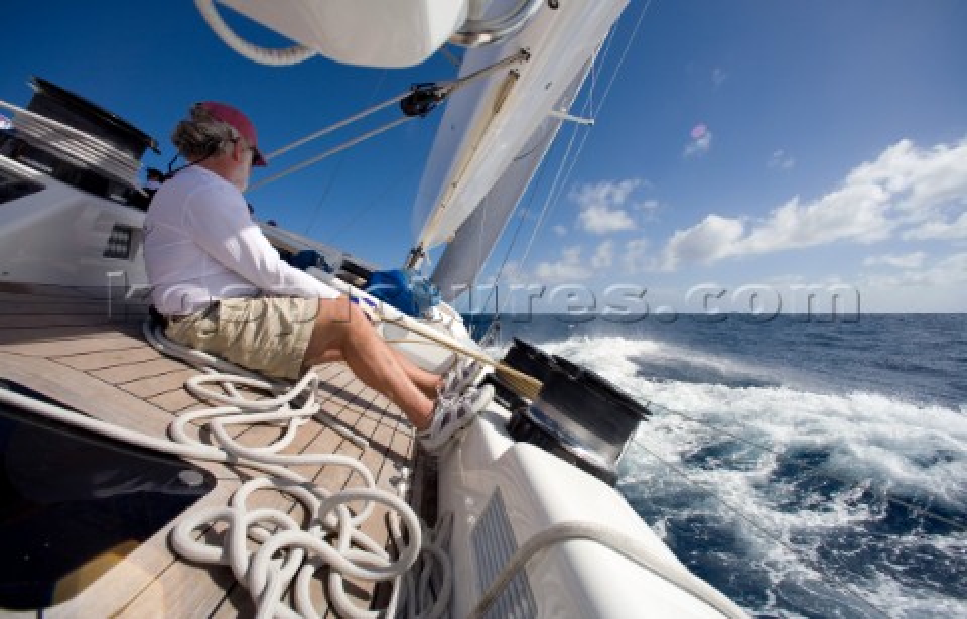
Estimate how far from the lens the man sitting on deck is.
161 cm.
What would the red baseball cap measure tip to tip?
Roughly 25 cm at its longest.
Give me a length estimate for the black winch drum at pixel [575, 412].
Somewhere around 45 cm.
